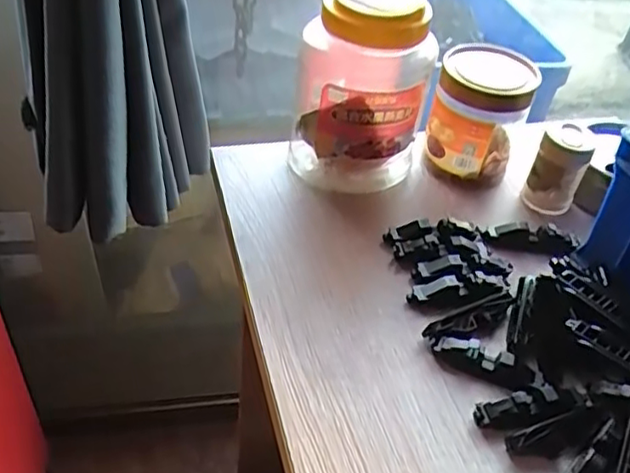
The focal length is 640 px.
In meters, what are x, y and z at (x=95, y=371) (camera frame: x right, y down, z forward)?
(-0.514, 0.316, 1.510)

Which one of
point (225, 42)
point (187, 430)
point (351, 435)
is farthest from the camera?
point (187, 430)

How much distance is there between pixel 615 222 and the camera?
0.499 meters

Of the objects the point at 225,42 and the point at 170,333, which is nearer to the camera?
the point at 225,42

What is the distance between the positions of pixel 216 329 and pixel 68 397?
1.469ft

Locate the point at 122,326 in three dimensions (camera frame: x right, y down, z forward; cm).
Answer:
(-41.7, 19.4, 139.1)

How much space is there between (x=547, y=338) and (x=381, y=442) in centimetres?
14.6

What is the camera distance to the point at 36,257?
3.646 feet

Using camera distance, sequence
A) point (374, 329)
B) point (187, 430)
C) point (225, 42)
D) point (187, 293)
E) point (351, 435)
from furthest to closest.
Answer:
point (187, 293) → point (187, 430) → point (225, 42) → point (374, 329) → point (351, 435)

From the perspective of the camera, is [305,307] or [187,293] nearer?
[305,307]

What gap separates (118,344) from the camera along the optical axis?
143.7cm

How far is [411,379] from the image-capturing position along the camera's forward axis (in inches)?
17.71

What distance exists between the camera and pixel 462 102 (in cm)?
58.7

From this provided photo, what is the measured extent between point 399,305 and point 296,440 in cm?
13.8

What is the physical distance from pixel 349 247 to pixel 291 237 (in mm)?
50

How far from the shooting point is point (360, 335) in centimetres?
47.6

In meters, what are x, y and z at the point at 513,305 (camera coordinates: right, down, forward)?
(0.151, 0.053, 0.490)

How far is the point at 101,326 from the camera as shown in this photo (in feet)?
4.493

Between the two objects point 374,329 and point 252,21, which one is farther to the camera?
point 252,21

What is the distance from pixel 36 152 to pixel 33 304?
71.9 cm

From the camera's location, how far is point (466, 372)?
454 mm

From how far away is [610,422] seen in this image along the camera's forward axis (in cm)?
41.6

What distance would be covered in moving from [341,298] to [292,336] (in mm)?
60
